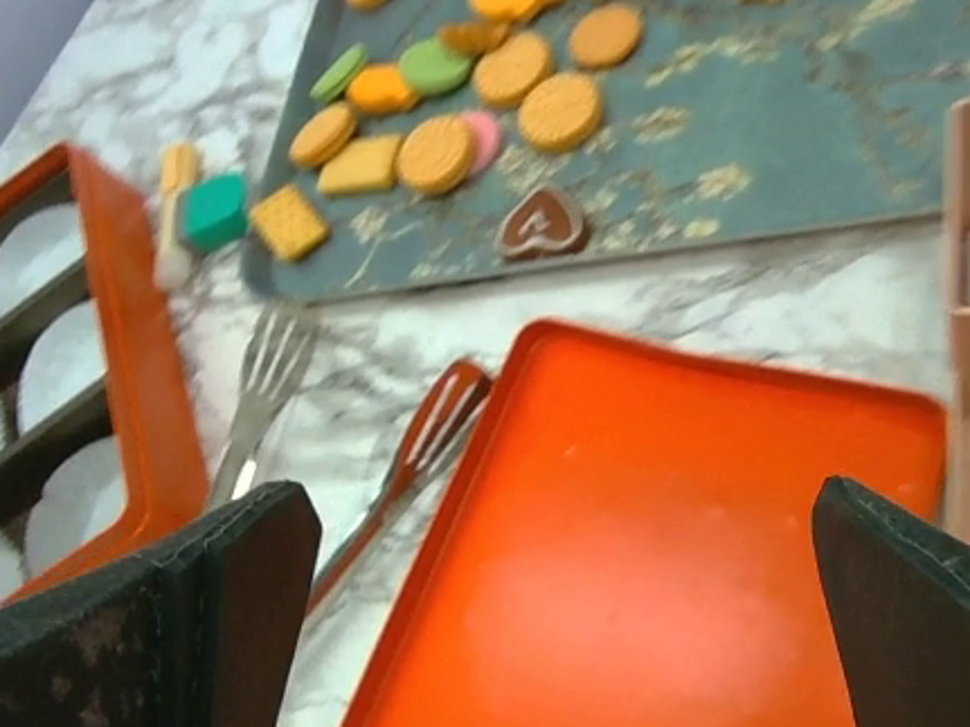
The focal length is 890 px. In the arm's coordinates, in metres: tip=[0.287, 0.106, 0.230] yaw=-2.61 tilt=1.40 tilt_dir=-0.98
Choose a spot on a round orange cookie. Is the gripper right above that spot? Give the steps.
Round orange cookie: at (561, 113)
Going straight down, the gripper lands at: (791, 705)
Gap right in the image ≈ -0.080 m
Gap up in the image ≈ 0.306 m
Image right, in the arm's axes = (cos(yaw), sin(yaw)) = (cos(-2.61), sin(-2.61)) = (-0.862, -0.507)
Image up, in the arm's axes = (-sin(yaw), cos(yaw)) = (0.507, -0.862)
Move = gap right × image right + gap up × image up = -0.080 × (-0.862, -0.507) + 0.306 × (0.507, -0.862) = (0.224, -0.223) m
New position = tip + move = (0.287, 0.106) + (0.224, -0.223) = (0.511, -0.117) m
Distance to move = √(0.224² + (-0.223)²) = 0.316 m
Lined up (within 0.02 m)? 0.316 ≥ 0.02, so no
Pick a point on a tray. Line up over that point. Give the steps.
Tray: at (759, 120)
Going straight down, the gripper lands at: (791, 705)
Gap right in the image ≈ 0.021 m, after correcting for the viewing angle (in raw pixels, the point is left of the landing spot)
Gap up in the image ≈ 0.273 m
Image right, in the arm's axes = (cos(yaw), sin(yaw)) = (cos(-2.61), sin(-2.61)) = (-0.862, -0.507)
Image up, in the arm's axes = (-sin(yaw), cos(yaw)) = (0.507, -0.862)
Move = gap right × image right + gap up × image up = 0.021 × (-0.862, -0.507) + 0.273 × (0.507, -0.862) = (0.120, -0.246) m
New position = tip + move = (0.287, 0.106) + (0.120, -0.246) = (0.407, -0.140) m
Distance to move = √(0.120² + (-0.246)²) = 0.274 m
Lined up already (within 0.02 m)? 0.274 ≥ 0.02, so no
